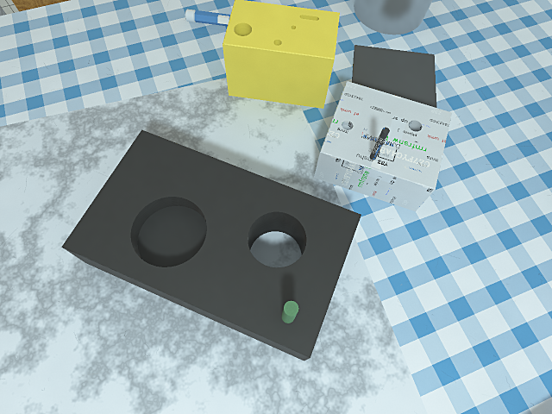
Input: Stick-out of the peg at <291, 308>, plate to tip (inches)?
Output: 1.1 inches
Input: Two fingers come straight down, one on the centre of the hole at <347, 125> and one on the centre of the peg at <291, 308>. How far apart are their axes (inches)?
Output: 5.6 inches
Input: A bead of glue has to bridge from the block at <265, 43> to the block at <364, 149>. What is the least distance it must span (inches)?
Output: 0.5 inches
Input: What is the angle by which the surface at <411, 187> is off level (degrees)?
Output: 90 degrees
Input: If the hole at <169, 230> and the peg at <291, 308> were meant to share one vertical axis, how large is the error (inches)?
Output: 3.6 inches
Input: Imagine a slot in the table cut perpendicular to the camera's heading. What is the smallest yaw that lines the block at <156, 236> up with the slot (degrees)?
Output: 23 degrees
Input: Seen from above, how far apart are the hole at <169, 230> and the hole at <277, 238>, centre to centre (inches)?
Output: 2.7 inches
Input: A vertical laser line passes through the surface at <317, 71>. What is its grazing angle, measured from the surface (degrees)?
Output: 0 degrees
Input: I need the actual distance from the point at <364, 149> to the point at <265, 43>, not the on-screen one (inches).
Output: 4.2 inches
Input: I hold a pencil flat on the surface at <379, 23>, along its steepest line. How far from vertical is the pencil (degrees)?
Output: 3 degrees
